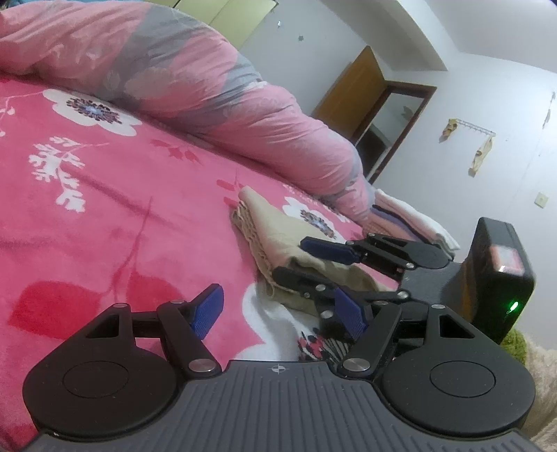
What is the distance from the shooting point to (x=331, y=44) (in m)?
2.325

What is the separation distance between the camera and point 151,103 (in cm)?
52.9

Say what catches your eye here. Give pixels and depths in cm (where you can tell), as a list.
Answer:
- quilt (216, 90): 57.8 cm
- folded beige cloth (275, 229)

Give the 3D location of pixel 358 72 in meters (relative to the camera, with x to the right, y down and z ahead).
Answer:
(0.833, -1.663, 2.308)

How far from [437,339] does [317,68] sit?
299.8 cm

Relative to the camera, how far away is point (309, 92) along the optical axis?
2550mm

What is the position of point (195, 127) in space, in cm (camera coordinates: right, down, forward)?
(-22.9, -27.8, 64.9)

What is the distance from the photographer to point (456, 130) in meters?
1.757

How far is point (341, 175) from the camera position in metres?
0.981

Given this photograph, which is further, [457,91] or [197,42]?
[457,91]

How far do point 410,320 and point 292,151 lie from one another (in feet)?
2.514

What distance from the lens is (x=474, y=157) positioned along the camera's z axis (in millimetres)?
1564

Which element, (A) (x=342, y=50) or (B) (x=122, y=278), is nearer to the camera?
(B) (x=122, y=278)

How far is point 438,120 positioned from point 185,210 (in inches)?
99.02

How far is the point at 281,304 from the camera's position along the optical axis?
0.246 meters

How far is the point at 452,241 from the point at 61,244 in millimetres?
969

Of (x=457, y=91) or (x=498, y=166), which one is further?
(x=457, y=91)

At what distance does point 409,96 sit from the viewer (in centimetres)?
252.4
